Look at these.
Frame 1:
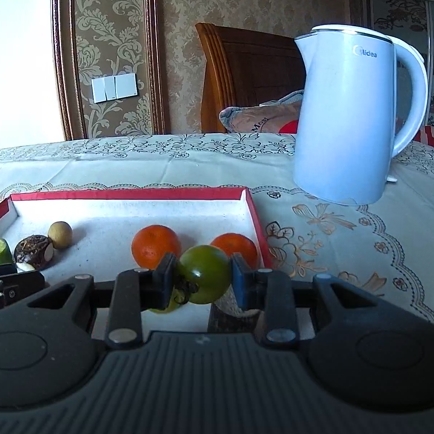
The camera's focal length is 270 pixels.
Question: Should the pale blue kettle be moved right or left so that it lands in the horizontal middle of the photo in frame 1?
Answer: left

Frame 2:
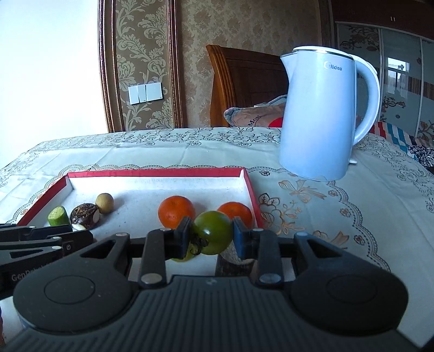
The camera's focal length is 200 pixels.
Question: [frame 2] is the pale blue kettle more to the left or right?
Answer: right

